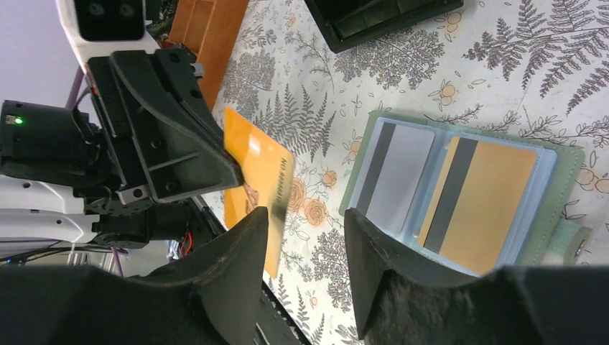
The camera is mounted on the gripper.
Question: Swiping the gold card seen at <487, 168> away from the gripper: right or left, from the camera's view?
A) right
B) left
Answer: A

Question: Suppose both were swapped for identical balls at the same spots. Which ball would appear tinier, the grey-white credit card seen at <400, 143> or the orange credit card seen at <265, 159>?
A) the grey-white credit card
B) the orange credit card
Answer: A

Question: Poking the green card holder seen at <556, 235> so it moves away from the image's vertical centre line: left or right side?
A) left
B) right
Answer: A

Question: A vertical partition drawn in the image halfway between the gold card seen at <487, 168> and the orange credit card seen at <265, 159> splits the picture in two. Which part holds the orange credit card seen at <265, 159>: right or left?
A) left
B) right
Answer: A

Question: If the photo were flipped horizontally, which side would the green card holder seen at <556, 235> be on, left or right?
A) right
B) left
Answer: B

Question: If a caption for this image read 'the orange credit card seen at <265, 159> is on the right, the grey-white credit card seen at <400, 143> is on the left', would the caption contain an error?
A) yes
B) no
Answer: A

